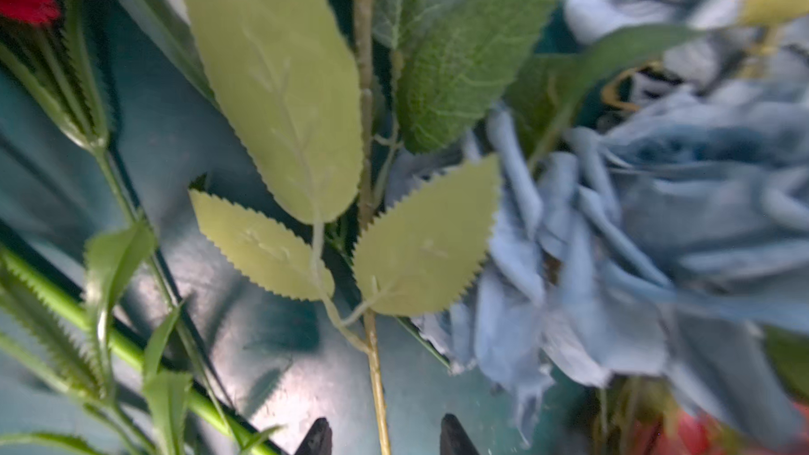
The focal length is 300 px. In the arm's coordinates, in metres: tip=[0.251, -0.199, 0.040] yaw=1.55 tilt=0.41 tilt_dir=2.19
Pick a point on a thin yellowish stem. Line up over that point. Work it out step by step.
Thin yellowish stem: at (374, 369)
Spot straight below the gripper: (364, 370)
Error right in the picture ~ 0.004 m
Error up in the picture ~ 0.001 m
Picture right, in the arm's axes = (cos(yaw), sin(yaw)) = (cos(1.55), sin(1.55)) = (0.021, 1.000)
Picture up, in the arm's axes = (-sin(yaw), cos(yaw)) = (-1.000, 0.021)
Move = error right * picture right + error up * picture up = 0.004 * (0.021, 1.000) + 0.001 * (-1.000, 0.021) = (-0.001, 0.004) m
Goal = tip + move = (0.251, -0.199) + (-0.001, 0.004) = (0.250, -0.195) m
Distance to move = sqrt((-0.001)**2 + 0.004**2) = 0.004 m
Lined up already (within 0.02 m)? 0.004 < 0.02, so yes
